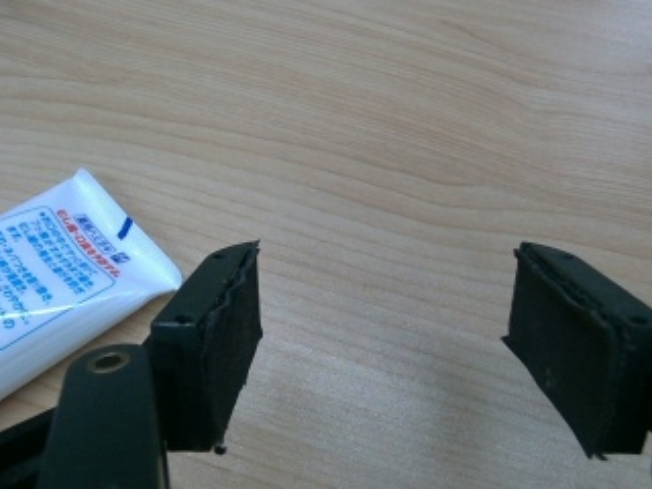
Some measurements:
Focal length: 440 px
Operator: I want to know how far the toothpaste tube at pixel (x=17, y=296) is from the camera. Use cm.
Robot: 12.0 cm from the camera.
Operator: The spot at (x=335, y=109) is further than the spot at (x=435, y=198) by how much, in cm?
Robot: The gap is 2.5 cm.
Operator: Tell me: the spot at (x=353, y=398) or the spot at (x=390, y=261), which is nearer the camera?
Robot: The spot at (x=353, y=398) is in front.
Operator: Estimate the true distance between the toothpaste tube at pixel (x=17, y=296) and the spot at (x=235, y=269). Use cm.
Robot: Roughly 7.4 cm.
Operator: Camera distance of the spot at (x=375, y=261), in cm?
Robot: Estimated at 14.5 cm.
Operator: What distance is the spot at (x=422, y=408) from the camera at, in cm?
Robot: Close to 12.1 cm.
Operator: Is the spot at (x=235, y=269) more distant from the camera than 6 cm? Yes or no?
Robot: Yes.
